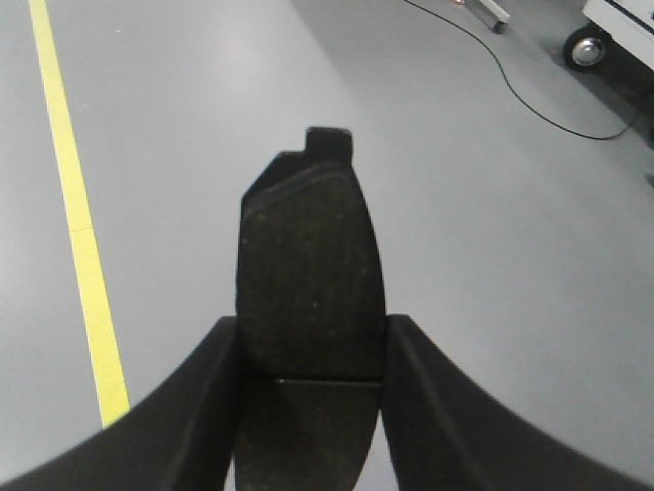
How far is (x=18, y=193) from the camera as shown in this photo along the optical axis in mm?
1330

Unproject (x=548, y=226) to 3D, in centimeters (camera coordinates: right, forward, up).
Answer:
(73.2, 160.1, -1.3)

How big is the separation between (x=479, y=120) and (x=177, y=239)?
48.50 inches

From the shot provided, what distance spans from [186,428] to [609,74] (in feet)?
8.840

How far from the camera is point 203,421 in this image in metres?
0.085

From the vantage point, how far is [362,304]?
11.7 centimetres

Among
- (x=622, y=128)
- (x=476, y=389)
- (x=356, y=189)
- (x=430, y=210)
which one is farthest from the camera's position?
(x=622, y=128)

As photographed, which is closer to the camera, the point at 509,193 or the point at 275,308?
the point at 275,308

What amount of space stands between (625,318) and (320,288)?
1.574 m

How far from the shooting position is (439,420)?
0.080 meters

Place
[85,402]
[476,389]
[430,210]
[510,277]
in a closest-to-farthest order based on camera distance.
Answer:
[476,389] < [85,402] < [510,277] < [430,210]

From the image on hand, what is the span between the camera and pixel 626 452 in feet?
3.803

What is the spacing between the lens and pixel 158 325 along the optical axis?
115.7 cm

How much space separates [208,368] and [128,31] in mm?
2041

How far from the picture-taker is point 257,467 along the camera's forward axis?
12.5cm

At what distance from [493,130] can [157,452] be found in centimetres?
197.7

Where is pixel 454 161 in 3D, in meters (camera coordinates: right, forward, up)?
(0.474, 1.735, 0.211)

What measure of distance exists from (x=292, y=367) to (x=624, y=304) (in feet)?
5.266

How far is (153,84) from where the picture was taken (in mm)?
1706

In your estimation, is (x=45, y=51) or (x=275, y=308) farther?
(x=45, y=51)

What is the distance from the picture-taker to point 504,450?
7.1cm

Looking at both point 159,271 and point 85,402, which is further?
point 159,271

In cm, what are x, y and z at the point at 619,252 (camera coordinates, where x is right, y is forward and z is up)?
(94.4, 158.1, -9.2)
